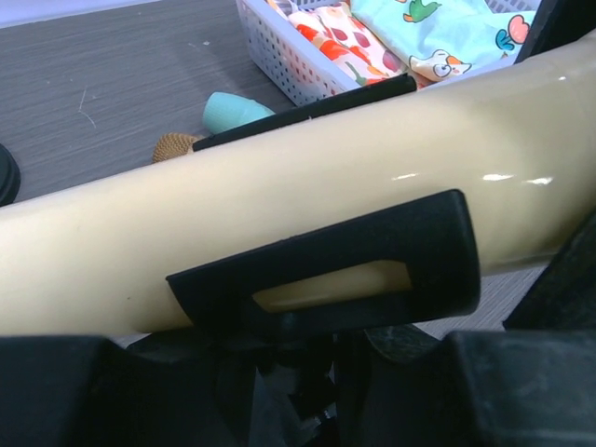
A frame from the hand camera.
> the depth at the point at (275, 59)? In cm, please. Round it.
about 41 centimetres
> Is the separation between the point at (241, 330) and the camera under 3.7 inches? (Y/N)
Y
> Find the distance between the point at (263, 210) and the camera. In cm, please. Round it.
about 6 centimetres
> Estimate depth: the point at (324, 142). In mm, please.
about 66 millimetres
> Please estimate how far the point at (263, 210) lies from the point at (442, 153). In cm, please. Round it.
about 3 centimetres
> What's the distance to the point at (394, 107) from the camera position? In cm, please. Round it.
about 7 centimetres
